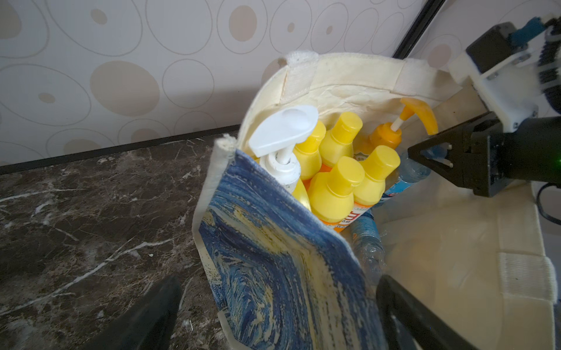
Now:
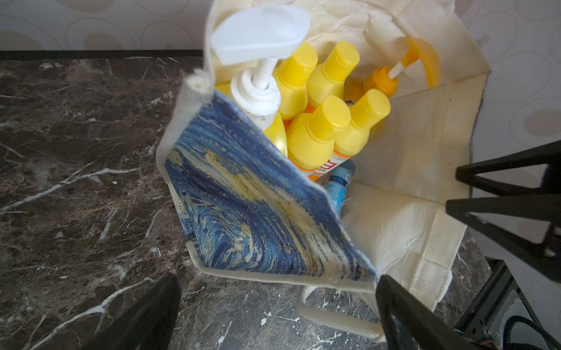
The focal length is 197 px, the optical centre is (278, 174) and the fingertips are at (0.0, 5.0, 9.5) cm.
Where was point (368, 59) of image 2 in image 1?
[370, 120]
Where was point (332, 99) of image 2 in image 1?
[345, 160]
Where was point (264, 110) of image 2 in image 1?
[288, 180]
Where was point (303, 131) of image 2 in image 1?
[323, 189]
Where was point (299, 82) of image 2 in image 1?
[313, 149]
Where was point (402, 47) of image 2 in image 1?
[397, 105]
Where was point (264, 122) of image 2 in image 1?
[289, 188]
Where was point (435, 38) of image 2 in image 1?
[425, 92]
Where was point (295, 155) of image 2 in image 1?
[319, 212]
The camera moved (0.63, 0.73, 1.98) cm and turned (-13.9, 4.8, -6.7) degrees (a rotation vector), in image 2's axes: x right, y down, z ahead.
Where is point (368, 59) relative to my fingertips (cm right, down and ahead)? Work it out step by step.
In image 1: (370, 120)
Lens distortion: small, but non-square pixels can throw off triangulation
Depth: about 22.9 cm
Right of the camera: about 10.6 cm
Down from the camera: about -12.7 cm
Offset = (right, down, depth) - fingertips = (10.6, -12.7, 22.9) - (0.0, 5.0, 9.5) = (10.6, -17.7, 13.4) cm
Would closing now pinch that exact spot? no
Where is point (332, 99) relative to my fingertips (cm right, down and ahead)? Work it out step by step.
In image 1: (345, 160)
Lens distortion: small, but non-square pixels can throw off triangulation
Depth: about 15.9 cm
Right of the camera: about 4.4 cm
Down from the camera: about -5.7 cm
Offset = (right, down, depth) - fingertips = (4.4, -5.7, 15.9) - (0.0, 5.0, 9.5) = (4.4, -10.7, 6.4) cm
Would closing now pinch that exact spot? no
